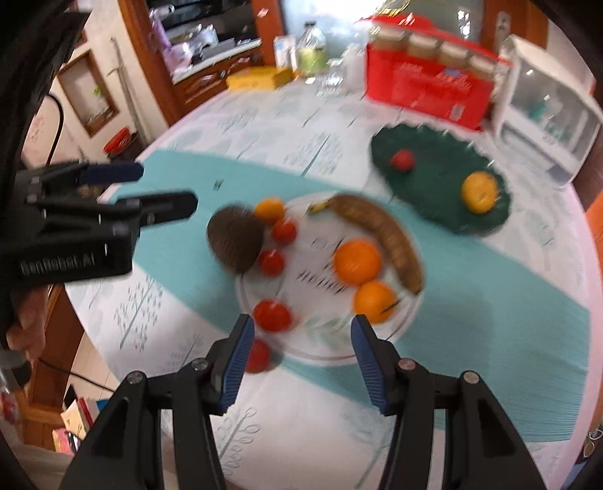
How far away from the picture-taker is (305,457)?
0.151m

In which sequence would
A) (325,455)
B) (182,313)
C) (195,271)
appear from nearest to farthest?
(325,455) → (182,313) → (195,271)

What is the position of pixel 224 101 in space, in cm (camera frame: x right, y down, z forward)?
(-22.4, -45.1, 51.5)

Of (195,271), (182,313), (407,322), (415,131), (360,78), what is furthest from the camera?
(360,78)

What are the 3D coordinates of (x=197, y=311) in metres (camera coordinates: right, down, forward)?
(-0.116, 0.057, 0.230)

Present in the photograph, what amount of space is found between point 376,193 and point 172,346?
0.312 meters

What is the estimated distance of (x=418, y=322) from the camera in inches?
7.98

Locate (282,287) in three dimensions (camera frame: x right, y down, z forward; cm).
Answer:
(-2.1, 2.9, 23.5)

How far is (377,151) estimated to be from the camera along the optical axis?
0.975ft

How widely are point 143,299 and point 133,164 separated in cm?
17.8

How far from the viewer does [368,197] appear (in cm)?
28.3

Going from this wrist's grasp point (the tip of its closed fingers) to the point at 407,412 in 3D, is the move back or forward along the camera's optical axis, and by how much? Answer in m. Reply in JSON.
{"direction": "back", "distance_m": 0.077}

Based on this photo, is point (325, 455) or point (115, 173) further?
point (325, 455)

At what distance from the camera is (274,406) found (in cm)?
17.9

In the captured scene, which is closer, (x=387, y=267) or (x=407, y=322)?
(x=407, y=322)

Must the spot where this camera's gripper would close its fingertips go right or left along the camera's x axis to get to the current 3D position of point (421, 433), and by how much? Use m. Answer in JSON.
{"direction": "right", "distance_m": 0.032}

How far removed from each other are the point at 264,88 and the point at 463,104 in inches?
20.50

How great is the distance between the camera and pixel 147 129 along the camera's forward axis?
1123 mm

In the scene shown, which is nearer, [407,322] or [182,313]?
[407,322]

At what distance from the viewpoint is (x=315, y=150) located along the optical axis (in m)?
0.341

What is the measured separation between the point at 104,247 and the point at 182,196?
6.2cm

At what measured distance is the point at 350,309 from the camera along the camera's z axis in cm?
21.7

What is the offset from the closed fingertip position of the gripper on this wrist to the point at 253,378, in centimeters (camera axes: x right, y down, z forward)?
(-4.7, 7.6, 6.4)

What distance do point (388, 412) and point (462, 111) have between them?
1.854 ft

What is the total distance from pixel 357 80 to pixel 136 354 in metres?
0.720

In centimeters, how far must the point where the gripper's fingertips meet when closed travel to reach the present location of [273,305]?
7.8

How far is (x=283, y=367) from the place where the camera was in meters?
0.196
